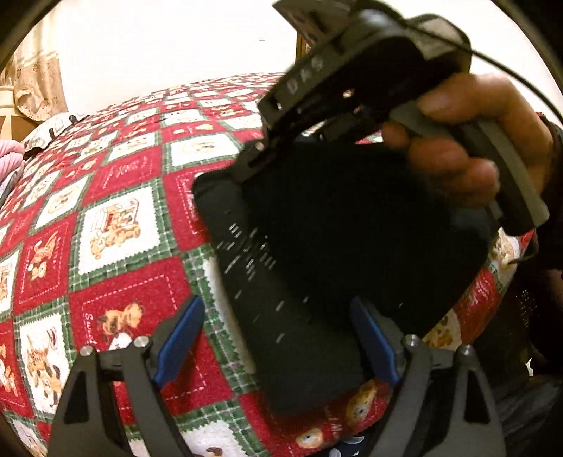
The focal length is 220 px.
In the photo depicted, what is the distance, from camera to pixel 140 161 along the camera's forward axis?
0.20m

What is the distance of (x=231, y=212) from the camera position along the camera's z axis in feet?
0.44

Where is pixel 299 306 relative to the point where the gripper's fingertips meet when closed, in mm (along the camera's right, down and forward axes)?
(13, -1, -26)

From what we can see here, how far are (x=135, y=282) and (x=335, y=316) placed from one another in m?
0.12

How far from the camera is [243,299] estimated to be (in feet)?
0.35

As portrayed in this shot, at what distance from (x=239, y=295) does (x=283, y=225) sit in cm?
5.0

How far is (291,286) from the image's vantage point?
11.1 cm

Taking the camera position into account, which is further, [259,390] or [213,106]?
[213,106]

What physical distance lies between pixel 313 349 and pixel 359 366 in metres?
0.02

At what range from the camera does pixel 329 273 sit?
11.5 centimetres

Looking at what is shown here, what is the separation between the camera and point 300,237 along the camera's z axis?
126mm

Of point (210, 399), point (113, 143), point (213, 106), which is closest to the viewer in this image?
point (210, 399)

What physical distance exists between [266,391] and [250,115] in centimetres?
40.5

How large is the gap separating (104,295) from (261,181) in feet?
0.44

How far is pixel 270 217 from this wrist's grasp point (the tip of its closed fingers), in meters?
0.05

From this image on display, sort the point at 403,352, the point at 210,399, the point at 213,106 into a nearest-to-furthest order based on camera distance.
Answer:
the point at 403,352, the point at 210,399, the point at 213,106

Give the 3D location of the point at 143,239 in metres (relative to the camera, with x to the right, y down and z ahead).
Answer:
(-0.094, 0.000, 0.132)

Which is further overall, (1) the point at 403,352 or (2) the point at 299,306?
(2) the point at 299,306

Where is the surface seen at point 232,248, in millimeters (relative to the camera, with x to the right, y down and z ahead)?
(-24, 5, 121)

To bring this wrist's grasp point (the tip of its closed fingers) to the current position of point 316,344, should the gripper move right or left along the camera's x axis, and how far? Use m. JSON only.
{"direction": "right", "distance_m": 0.020}

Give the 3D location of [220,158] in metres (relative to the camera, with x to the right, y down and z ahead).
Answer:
(-0.056, -0.085, 0.207)

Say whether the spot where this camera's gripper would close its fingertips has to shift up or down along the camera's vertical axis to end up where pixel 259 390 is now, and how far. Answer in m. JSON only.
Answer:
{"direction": "down", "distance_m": 0.044}

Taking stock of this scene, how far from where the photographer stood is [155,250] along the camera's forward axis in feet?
0.42

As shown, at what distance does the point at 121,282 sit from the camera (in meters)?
0.11

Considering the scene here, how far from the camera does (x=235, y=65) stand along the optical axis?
171.0cm

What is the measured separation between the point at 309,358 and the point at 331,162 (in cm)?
13.1

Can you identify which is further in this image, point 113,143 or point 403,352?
point 113,143
